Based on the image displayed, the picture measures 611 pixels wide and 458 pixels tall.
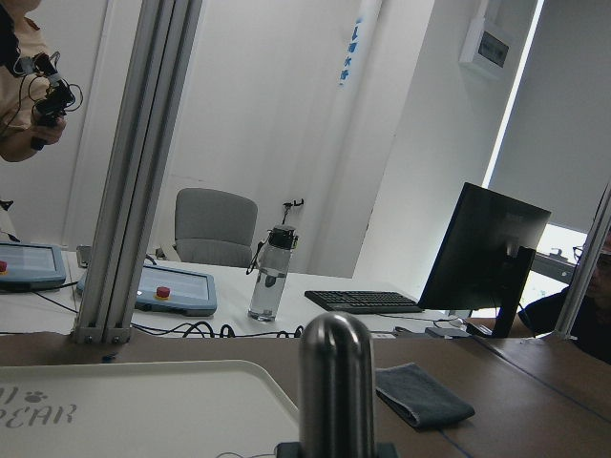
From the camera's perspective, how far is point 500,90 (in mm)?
2658

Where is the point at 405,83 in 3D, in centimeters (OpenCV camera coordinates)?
(51.9, -77.6, 232.5)

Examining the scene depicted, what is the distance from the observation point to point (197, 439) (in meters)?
0.446

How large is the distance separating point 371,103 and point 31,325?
2.100 metres

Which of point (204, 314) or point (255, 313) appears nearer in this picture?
point (204, 314)

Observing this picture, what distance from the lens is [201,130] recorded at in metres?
2.521

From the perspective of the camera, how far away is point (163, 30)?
0.523 meters

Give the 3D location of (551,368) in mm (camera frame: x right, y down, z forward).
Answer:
(543, 304, 980)

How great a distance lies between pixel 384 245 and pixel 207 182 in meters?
1.089

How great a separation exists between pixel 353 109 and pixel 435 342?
74.19 inches

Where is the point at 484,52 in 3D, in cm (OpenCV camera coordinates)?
(99.2, -99.4, 246.5)

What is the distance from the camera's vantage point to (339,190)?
8.552 ft

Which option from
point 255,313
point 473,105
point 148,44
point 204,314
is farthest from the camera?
point 473,105

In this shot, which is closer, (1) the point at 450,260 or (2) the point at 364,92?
(1) the point at 450,260

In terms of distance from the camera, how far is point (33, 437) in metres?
0.390

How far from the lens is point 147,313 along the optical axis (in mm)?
950

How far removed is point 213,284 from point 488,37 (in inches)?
85.48

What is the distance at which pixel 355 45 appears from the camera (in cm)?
250.4

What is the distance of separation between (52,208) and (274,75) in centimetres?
142.2

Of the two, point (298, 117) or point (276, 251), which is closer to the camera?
point (276, 251)

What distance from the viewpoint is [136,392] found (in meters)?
0.495

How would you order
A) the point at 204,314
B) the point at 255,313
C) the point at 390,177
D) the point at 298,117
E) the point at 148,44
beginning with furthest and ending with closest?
the point at 298,117, the point at 390,177, the point at 255,313, the point at 204,314, the point at 148,44

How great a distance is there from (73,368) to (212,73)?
7.356 feet
